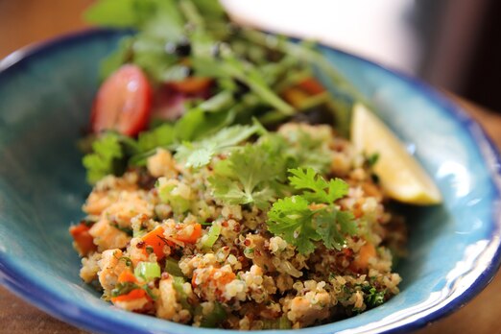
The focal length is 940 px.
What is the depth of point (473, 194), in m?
0.427
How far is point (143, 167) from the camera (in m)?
0.436
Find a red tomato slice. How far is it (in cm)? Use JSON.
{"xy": [123, 102], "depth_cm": 47.6}
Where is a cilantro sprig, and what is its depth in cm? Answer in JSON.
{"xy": [312, 213], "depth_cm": 38.0}
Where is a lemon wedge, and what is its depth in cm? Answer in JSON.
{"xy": [392, 160], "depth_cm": 44.9}
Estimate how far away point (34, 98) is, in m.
0.454
